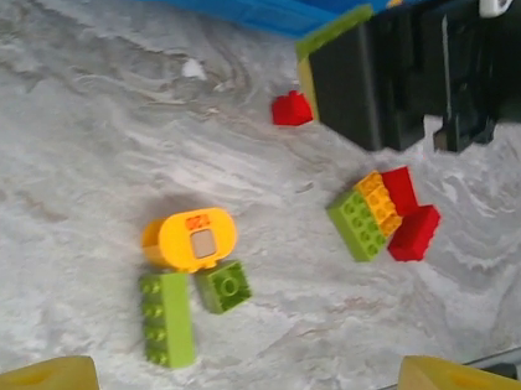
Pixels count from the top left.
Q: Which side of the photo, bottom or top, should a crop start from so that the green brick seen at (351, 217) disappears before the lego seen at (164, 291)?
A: Top
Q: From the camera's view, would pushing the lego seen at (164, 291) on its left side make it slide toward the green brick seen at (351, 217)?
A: Yes
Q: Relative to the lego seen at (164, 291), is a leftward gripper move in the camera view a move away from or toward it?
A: Toward
